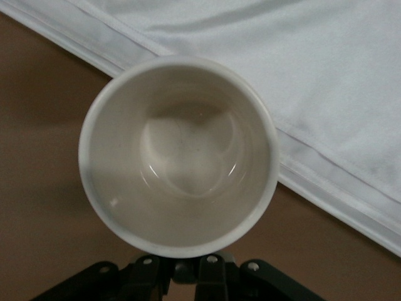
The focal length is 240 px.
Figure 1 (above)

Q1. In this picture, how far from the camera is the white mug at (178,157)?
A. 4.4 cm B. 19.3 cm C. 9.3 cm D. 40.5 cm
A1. B

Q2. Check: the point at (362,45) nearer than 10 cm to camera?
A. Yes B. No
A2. B

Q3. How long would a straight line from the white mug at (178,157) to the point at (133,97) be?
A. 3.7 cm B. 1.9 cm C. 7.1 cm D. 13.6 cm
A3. C

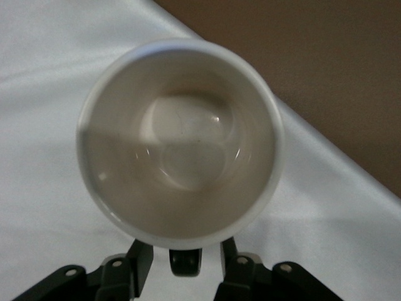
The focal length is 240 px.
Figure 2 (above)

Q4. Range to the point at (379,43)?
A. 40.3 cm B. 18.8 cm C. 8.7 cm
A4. B

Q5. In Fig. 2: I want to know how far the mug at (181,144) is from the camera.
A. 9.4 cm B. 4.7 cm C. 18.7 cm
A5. C

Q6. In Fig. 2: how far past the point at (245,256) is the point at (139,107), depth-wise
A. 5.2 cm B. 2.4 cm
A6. A

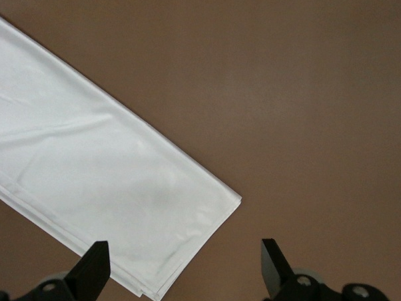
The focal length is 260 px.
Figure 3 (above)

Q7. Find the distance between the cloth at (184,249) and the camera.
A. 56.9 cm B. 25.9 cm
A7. A

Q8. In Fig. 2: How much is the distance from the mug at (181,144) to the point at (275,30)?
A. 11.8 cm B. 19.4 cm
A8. A

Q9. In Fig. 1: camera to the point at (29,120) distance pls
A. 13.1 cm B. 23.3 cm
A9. B

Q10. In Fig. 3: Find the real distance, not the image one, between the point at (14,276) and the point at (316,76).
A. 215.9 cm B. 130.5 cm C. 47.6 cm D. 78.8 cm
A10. D

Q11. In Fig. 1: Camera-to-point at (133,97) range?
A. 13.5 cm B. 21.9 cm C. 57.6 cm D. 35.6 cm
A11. A

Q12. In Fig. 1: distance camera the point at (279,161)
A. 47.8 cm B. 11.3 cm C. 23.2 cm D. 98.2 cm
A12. B

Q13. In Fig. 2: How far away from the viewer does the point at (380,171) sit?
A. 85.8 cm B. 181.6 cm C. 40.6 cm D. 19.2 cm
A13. D

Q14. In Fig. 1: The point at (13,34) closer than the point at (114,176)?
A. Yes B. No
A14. B

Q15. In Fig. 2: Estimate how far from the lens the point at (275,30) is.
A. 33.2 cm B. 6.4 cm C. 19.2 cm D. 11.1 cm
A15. C

